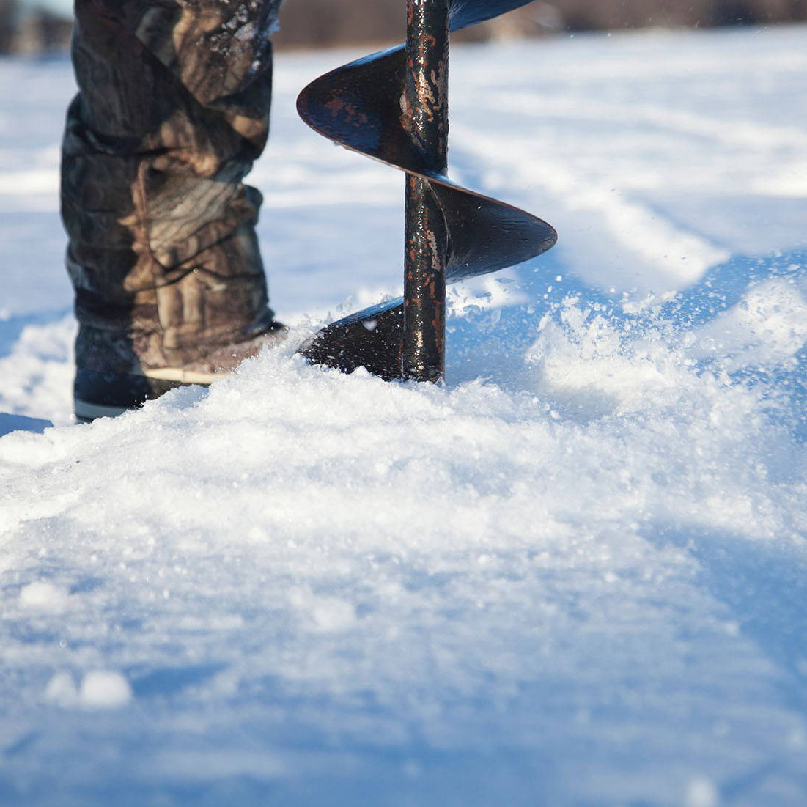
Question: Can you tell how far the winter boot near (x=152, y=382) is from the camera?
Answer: Approximately 117.4 cm.

